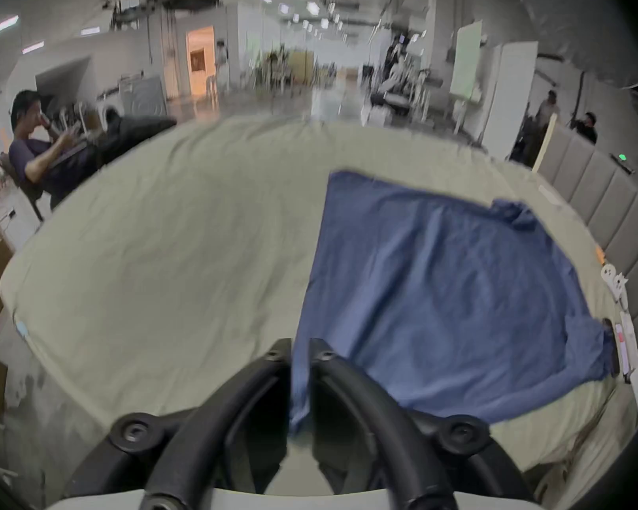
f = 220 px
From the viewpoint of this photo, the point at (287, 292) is 27.2 centimeters away.
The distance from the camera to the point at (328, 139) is 67.8 centimeters.
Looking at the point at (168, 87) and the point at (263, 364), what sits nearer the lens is the point at (263, 364).
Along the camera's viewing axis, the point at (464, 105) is 296.9 centimeters out.
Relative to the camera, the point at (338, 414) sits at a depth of 6.8 centimeters.
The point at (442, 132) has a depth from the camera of 295.0 centimeters.
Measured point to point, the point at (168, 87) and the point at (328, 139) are 738.7 centimeters apart.
